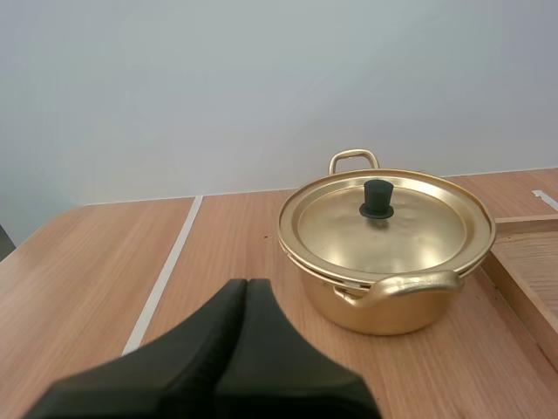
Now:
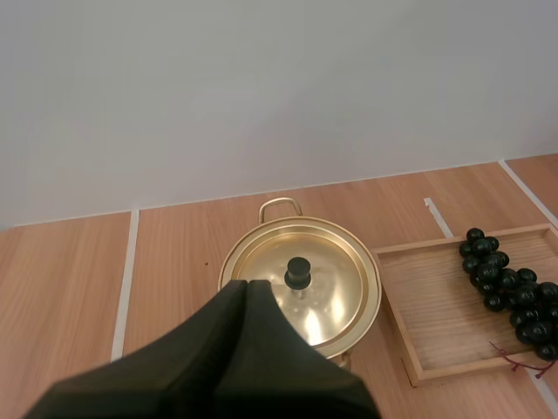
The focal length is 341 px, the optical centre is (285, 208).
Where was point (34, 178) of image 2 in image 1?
[114, 148]
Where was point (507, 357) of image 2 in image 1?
out of view
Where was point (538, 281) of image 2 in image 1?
out of view
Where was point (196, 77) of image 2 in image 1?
[274, 35]
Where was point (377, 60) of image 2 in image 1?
[461, 17]
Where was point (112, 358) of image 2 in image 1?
[143, 310]
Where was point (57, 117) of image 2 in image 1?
[144, 77]
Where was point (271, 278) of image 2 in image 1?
[341, 213]
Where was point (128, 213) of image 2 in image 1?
[192, 198]
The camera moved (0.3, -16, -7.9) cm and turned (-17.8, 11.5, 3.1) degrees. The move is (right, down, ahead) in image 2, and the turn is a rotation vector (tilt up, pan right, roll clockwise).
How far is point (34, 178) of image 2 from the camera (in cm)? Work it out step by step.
Match in image 1: (114, 148)
Lens distortion: small
Corrected for the turn = (114, 148) rotated by (17.8, -11.5, -3.1) degrees = (-19, 24)
Parallax in y = 24 − 178 = -154 px
Pixels from centre = 24 − 208 = -184 px
Depth = (focal length × move down − pixels from centre × move ahead) ÷ parallax = (341 × (-16) − (-184) × (-7.9)) ÷ (-154) = (-5456 − 1453.6) ÷ (-154) = -6909.6 ÷ (-154) = 44.9 cm
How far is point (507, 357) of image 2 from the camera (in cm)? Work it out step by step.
Match in image 1: out of view, so can't triangulate
Estimated depth ≈ 35.1 cm
